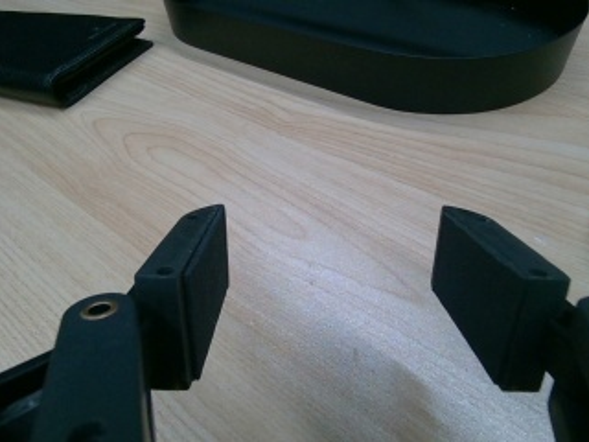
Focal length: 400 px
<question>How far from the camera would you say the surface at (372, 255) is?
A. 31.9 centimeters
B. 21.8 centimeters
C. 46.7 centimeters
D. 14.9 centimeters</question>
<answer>D.</answer>
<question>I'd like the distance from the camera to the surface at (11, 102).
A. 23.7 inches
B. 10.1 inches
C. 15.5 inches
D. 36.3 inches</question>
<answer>B.</answer>
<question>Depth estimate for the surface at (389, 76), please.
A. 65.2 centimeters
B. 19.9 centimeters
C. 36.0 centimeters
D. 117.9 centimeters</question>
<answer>B.</answer>
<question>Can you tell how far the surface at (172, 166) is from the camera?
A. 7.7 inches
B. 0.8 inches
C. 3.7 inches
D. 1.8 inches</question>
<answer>A.</answer>
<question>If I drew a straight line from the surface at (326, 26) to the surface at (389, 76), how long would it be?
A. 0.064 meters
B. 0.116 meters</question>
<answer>B.</answer>
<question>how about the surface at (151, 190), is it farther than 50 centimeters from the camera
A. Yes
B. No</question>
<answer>B.</answer>
